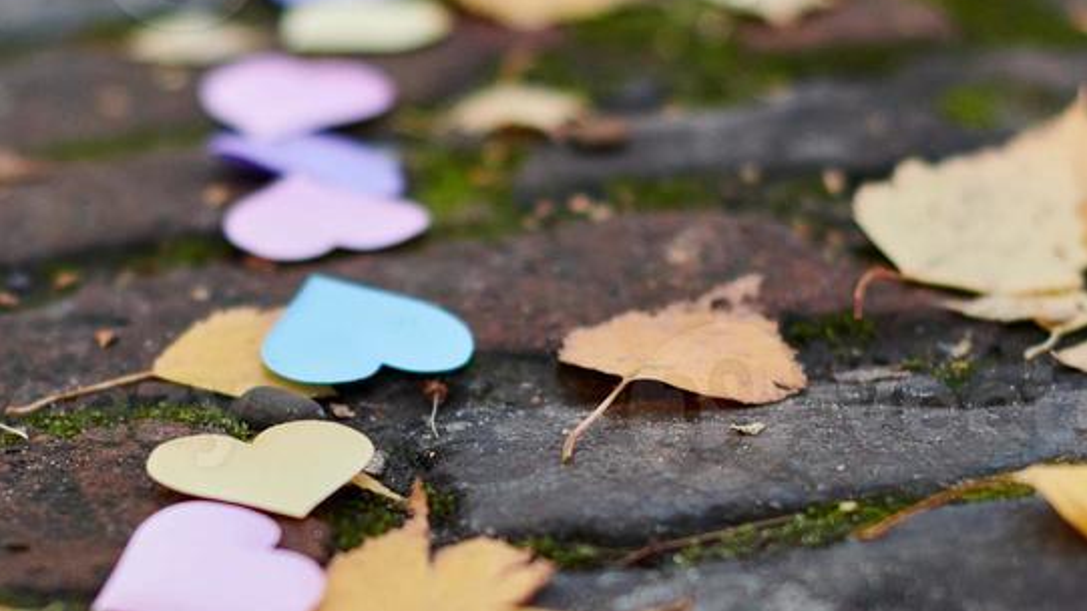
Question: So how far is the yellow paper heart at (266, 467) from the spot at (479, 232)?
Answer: Around 3.6 in.

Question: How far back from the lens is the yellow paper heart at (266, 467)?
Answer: Around 17.7 in.

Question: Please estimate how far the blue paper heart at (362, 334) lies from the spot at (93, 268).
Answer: Around 2.4 in.

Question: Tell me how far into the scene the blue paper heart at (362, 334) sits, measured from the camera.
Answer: Around 19.0 in.

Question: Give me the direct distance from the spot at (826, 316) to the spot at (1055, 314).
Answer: Around 1.5 in.

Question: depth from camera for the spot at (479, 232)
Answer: Around 20.5 in.

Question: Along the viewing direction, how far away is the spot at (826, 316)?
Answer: Around 19.4 in.

